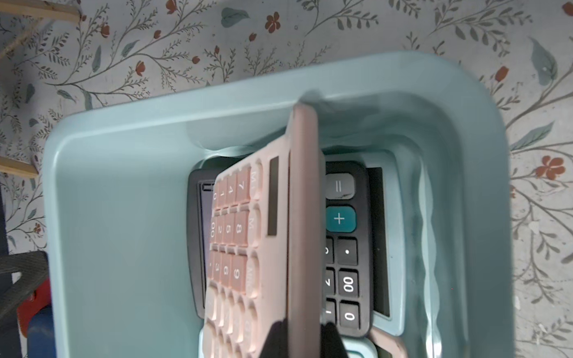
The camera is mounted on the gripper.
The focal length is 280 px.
Compare the depth of pixel (487,310) and pixel (70,273). Which is farther?
Pixel (70,273)
Compare the depth of pixel (430,48) and pixel (11,232). Which is farther?
Pixel (11,232)
Compare the depth of pixel (381,351) and pixel (312,78). Which is farther?
Pixel (381,351)
Can you measure pixel (312,78) to pixel (487,310)?
8.5 cm
